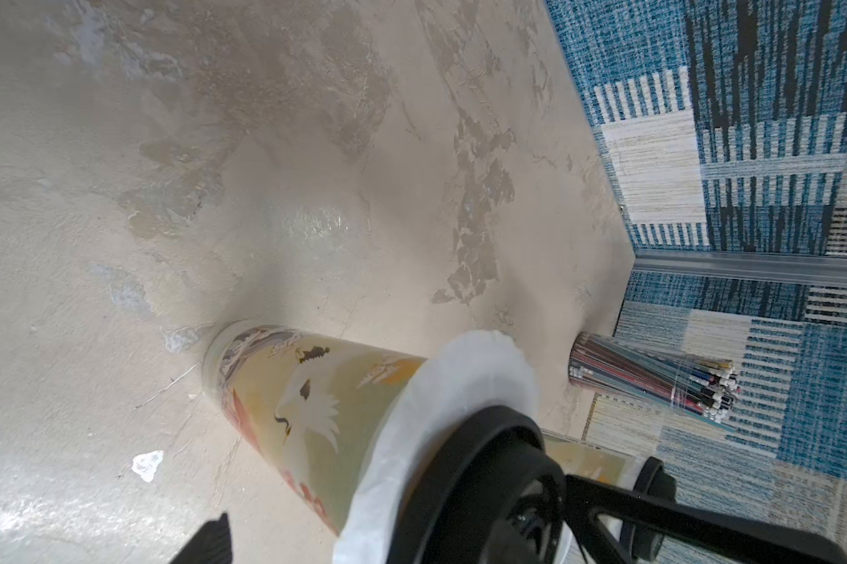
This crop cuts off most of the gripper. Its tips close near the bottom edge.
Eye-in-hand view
Where is the eagle-print milk tea cup seen at (312, 413) left-right relative to the gripper fingers, and how far? No need to be exact.
Left 0.02 m.
Along the line the hand is pointing, how far ahead of the fingertips does the eagle-print milk tea cup seen at (312, 413) lie? No need to be exact.
0.06 m.
